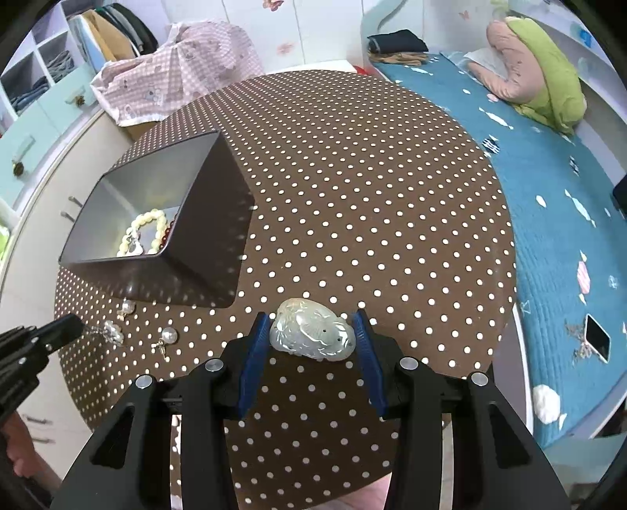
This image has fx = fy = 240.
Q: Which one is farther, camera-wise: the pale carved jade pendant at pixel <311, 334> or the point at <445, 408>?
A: The pale carved jade pendant at pixel <311, 334>
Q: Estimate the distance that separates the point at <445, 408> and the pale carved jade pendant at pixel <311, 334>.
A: 0.070 meters
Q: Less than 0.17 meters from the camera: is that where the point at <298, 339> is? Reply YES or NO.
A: YES
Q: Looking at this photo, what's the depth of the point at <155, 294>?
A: 0.137 meters
